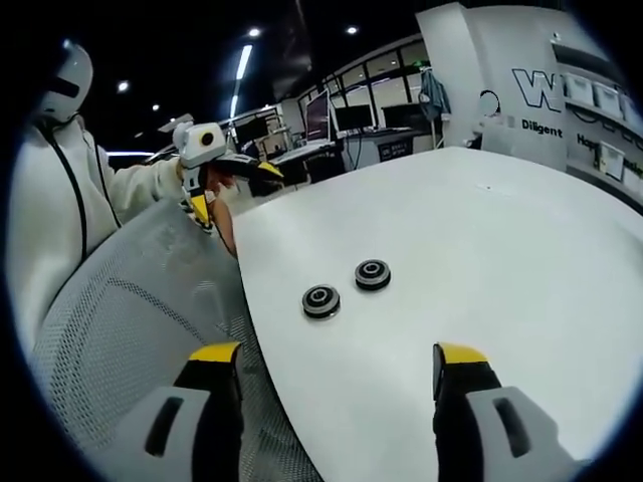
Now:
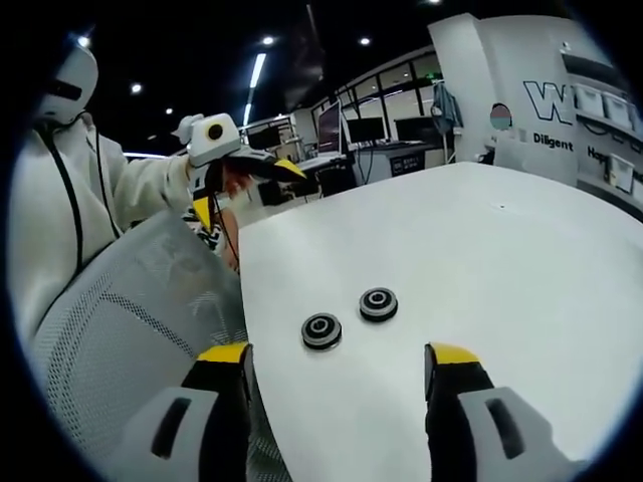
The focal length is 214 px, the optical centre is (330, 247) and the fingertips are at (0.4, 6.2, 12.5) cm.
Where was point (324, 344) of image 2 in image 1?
[324, 313]
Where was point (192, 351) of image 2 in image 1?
[198, 333]
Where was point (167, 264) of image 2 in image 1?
[170, 250]
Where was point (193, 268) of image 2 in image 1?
[192, 254]
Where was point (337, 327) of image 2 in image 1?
[335, 297]
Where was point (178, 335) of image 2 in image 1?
[184, 318]
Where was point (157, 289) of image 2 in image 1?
[161, 274]
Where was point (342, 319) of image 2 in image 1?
[339, 289]
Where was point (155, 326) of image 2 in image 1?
[161, 310]
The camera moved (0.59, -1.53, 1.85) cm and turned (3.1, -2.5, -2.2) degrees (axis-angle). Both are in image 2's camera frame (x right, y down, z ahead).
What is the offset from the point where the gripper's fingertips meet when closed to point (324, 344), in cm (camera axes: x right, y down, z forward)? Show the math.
In image 1: (324, 313)
Lens distortion: too large to triangulate
Estimated depth ≈ 19.7 cm
Right of the camera ≈ -0.6 cm
Down from the camera ≈ 9.7 cm
From the fingertips = (right, down, depth) − fingertips = (-0.6, 9.7, 19.7) − (0.4, 6.2, 12.5) = (-1.0, 3.5, 7.2) cm
Between the fingers? no
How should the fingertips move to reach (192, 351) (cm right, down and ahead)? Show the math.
In image 1: (198, 333)
Lens distortion: too large to triangulate
Estimated depth ≈ 17.0 cm
Right of the camera ≈ -14.5 cm
Down from the camera ≈ 11.0 cm
From the fingertips = (right, down, depth) − fingertips = (-14.5, 11.0, 17.0) − (0.4, 6.2, 12.5) = (-14.9, 4.8, 4.5) cm
Between the fingers? no
